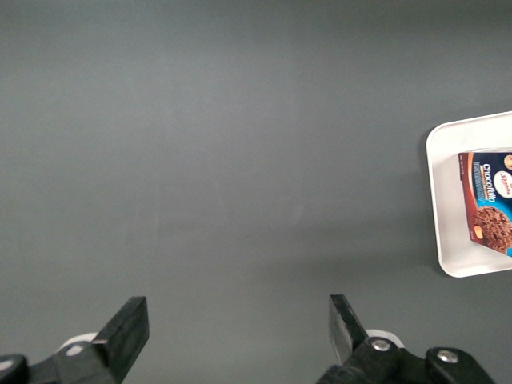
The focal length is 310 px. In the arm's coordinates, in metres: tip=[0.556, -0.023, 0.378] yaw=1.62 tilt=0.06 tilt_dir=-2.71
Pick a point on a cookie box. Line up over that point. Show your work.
Cookie box: at (490, 201)
Spot straight below the gripper: (254, 205)
Error right in the image ~ 0.337 m
Error up in the image ~ 0.011 m
Image right, in the arm's axes = (cos(yaw), sin(yaw)) = (cos(1.62), sin(1.62)) = (-0.049, 0.999)
Image up, in the arm's axes = (-sin(yaw), cos(yaw)) = (-0.999, -0.049)
Move = error right * image right + error up * image up = 0.337 * (-0.049, 0.999) + 0.011 * (-0.999, -0.049) = (-0.028, 0.336) m
Goal = tip + move = (0.556, -0.023) + (-0.028, 0.336) = (0.528, 0.313) m
Length of the move = sqrt((-0.028)**2 + 0.336**2) = 0.337 m
Lined up to begin with (within 0.02 m)? 0.337 >= 0.02, so no
